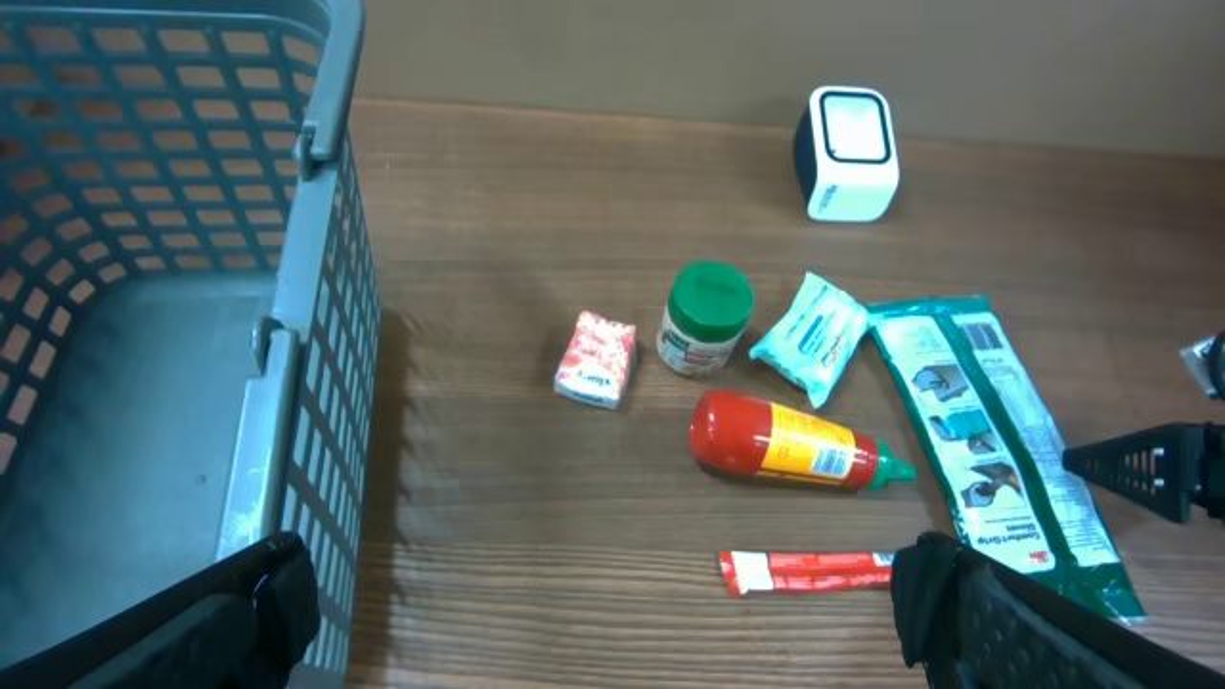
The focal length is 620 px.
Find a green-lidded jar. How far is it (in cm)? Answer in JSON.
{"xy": [709, 312], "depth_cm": 48.3}
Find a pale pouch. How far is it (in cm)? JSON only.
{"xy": [810, 343], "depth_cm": 54.3}
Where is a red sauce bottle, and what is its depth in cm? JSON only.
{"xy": [755, 439], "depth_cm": 45.7}
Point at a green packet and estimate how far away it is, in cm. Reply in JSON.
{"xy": [1026, 519], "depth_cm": 48.1}
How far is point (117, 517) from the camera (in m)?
0.43
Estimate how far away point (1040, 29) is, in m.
0.65
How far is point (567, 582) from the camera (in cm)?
44.6
